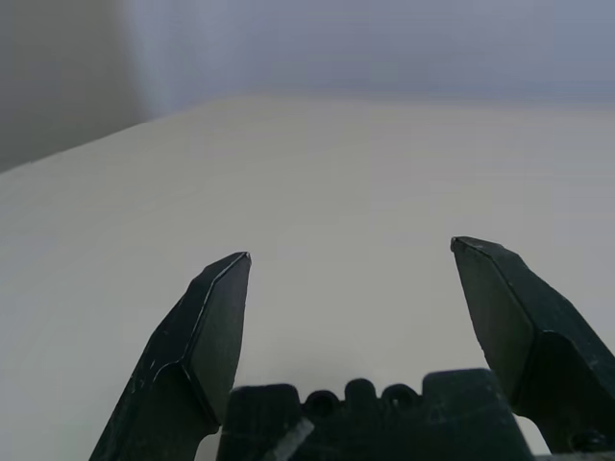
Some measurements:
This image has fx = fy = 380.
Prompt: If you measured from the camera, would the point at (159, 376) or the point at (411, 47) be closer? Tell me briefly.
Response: The nearer one is the point at (159, 376).

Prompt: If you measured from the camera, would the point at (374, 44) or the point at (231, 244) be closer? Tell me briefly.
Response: The nearer one is the point at (231, 244).

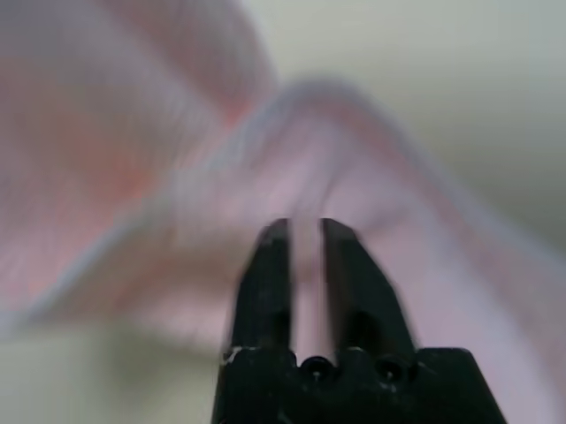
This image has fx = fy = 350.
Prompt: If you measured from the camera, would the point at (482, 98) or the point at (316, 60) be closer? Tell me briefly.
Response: The nearer one is the point at (482, 98).

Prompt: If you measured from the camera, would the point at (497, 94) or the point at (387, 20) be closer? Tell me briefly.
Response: The nearer one is the point at (497, 94).

